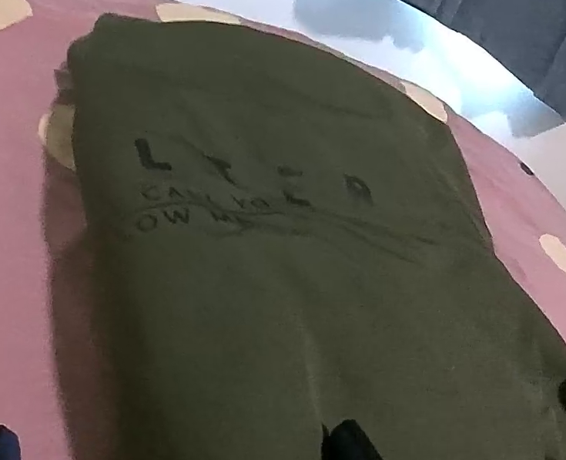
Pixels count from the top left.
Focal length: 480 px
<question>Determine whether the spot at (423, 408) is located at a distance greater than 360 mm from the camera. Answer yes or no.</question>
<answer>No.</answer>
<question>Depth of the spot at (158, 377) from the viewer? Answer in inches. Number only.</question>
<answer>4.6</answer>
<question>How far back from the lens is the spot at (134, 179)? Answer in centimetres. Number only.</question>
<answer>16.8</answer>
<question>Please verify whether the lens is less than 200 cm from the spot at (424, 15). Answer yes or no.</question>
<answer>Yes.</answer>
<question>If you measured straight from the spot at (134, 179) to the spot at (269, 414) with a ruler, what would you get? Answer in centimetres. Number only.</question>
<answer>9.9</answer>
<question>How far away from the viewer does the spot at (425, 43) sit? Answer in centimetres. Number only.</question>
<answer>92.2</answer>
